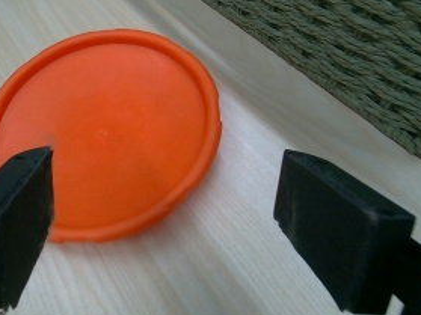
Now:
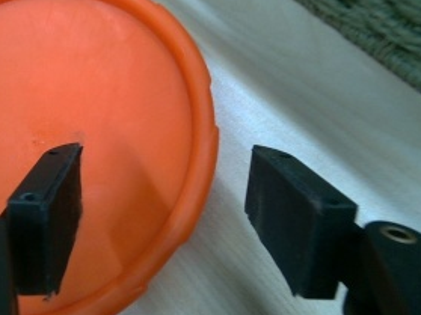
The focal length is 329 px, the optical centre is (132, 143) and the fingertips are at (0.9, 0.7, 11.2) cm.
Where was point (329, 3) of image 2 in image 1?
[297, 56]
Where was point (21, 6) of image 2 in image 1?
[97, 51]
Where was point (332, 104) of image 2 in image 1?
[299, 118]
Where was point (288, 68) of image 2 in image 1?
[271, 95]
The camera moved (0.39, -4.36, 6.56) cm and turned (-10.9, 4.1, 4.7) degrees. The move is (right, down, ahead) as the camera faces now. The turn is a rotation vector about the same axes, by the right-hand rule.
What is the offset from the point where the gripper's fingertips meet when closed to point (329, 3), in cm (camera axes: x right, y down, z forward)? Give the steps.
Match in image 1: (297, 56)
Lens distortion: small
Without the rotation = (297, 56) rotated by (10.9, -4.1, -4.7) degrees = (269, -24)
Shift in x = 269 - 329 = -60 px
Pixels from centre = 269 - 132 = 137 px
Depth = (focal length * move right - pixels from centre * move ahead) / shift = (329 * 0.39 - 137 * 6.56) / (-60) = (128.31 - 898.72) / (-60) = -770.41 / (-60) = 12.8 cm
Right of the camera = (x - centre x) * depth / focal length = (329 - 132) * 12.8 / 329 = 7.7 cm
Down from the camera = (y - centre y) * depth / focal length = (3 - 143) * 12.8 / 329 = -5.4 cm
Offset = (right, down, depth) - fingertips = (7.7, -5.4, 12.8) - (0.9, 0.7, 11.2) = (6.8, -6.1, 1.6) cm
Between the fingers? no
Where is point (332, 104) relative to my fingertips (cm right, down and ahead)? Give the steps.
Match in image 1: (299, 118)
Lens distortion: small
Without the rotation = (299, 118) rotated by (10.9, -4.1, -4.7) degrees = (271, 42)
Shift in y = 42 - 104 = -62 px
Pixels from centre = 42 - 143 = -101 px
Depth = (focal length * move down - pixels from centre * move ahead) / shift = (329 * (-4.36) - (-101) * 6.56) / (-62) = (-1434.44 - (-662.56)) / (-62) = -771.88 / (-62) = 12.4 cm
Right of the camera = (x - centre x) * depth / focal length = (332 - 132) * 12.4 / 329 = 7.5 cm
Down from the camera = (y - centre y) * depth / focal length = (104 - 143) * 12.4 / 329 = -1.5 cm
Offset = (right, down, depth) - fingertips = (7.5, -1.5, 12.4) - (0.9, 0.7, 11.2) = (6.6, -2.2, 1.2) cm
Between the fingers? no
